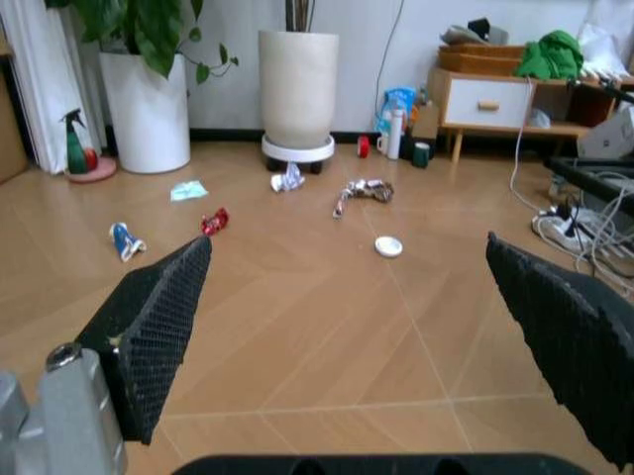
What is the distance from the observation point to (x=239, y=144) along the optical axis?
201.0 centimetres

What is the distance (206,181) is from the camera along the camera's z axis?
60.38 inches

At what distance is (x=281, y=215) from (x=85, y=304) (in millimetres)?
693

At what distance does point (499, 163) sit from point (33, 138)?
8.282 ft

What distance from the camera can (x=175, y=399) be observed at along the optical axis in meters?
0.651

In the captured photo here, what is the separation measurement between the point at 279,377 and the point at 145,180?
1.173 meters

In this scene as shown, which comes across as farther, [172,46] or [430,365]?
[172,46]

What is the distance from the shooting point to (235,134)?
6.767 feet

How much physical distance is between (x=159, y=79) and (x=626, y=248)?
197.0 centimetres

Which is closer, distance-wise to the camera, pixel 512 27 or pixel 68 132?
pixel 68 132

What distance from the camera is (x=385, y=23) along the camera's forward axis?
192.9 centimetres

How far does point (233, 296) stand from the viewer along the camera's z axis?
2.978 feet

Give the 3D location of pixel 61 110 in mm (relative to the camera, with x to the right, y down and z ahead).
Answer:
(-1169, -446, 1459)

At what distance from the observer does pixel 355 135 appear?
2139 millimetres

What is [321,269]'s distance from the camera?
1.024 m

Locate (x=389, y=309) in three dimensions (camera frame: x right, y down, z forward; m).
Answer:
(0.213, 0.149, 0.897)

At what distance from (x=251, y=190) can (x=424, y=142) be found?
1.065 m

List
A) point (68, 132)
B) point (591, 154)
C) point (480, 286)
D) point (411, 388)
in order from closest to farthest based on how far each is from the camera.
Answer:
1. point (411, 388)
2. point (480, 286)
3. point (68, 132)
4. point (591, 154)

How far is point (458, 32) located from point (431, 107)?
0.328 meters

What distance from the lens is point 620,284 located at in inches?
40.29

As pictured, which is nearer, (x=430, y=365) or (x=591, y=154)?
(x=430, y=365)

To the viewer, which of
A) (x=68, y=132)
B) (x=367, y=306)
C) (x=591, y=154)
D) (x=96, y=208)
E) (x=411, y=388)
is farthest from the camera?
(x=591, y=154)

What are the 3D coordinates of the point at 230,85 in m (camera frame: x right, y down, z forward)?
(-0.521, -0.715, 1.977)
